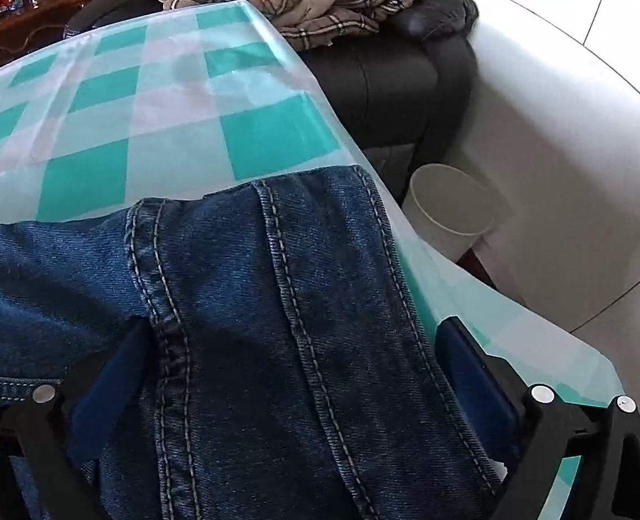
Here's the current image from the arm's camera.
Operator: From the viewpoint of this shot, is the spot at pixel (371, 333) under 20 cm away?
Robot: yes
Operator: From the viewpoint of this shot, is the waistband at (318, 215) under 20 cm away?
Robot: yes
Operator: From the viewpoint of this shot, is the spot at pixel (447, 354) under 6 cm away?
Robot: no
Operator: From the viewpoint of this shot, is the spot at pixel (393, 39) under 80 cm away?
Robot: yes
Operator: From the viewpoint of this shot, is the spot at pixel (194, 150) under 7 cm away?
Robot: no
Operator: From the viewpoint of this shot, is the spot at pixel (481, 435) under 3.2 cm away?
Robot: no
